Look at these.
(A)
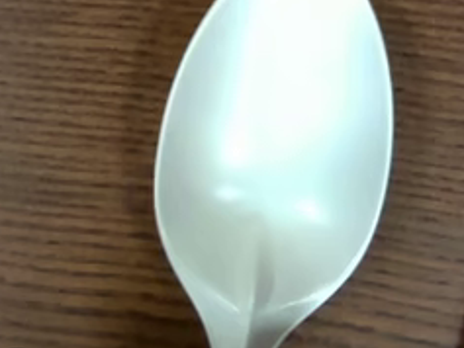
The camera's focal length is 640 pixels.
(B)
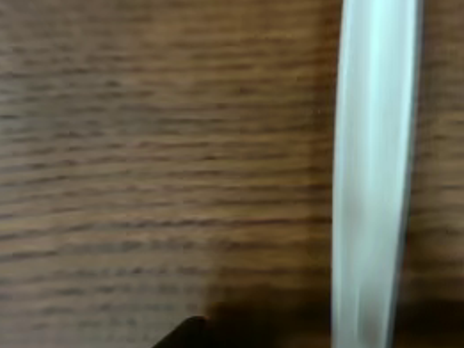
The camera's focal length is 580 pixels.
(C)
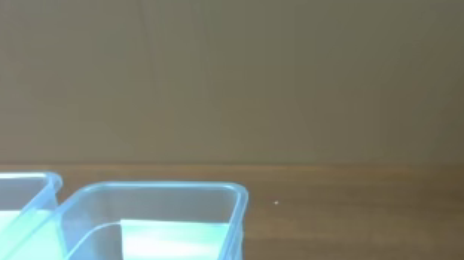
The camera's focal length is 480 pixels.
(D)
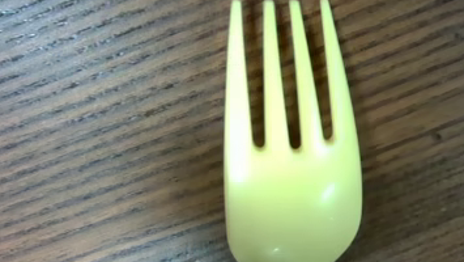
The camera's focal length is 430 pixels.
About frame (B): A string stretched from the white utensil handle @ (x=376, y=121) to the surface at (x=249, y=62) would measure 2.2 centimeters.
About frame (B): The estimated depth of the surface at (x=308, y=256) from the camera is 9.9 centimeters.
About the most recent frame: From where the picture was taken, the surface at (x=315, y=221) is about 8.2 centimeters away.
